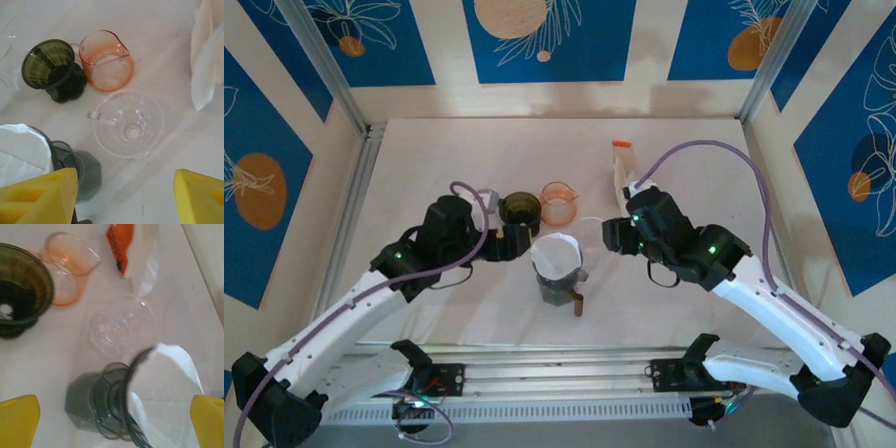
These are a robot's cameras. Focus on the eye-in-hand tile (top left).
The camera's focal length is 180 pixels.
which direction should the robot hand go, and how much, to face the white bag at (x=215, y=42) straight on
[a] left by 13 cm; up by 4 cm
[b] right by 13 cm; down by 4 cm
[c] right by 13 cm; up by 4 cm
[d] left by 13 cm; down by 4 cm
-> [c]
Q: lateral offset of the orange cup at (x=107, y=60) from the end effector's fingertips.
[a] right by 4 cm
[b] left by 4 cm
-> [b]
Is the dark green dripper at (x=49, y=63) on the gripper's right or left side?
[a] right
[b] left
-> [b]
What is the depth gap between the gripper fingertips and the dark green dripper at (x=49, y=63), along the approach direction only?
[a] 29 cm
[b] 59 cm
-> [a]
